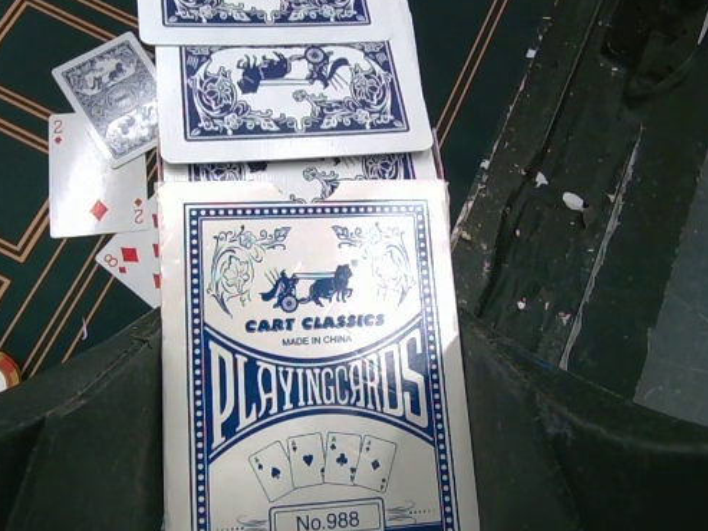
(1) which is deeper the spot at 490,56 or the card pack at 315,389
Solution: Of the spot at 490,56 and the card pack at 315,389, the one sitting further away is the spot at 490,56.
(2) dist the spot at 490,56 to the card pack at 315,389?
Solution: As the crow flies, the spot at 490,56 to the card pack at 315,389 is 388 mm.
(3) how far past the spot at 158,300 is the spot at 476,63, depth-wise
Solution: Along the optical axis, the spot at 476,63 lies beyond the spot at 158,300 by 75 mm.
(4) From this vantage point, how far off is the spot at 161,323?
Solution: In this image, the depth of the spot at 161,323 is roughly 116 mm.
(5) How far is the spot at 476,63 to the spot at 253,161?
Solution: The direct distance between the spot at 476,63 and the spot at 253,161 works out to 353 mm.
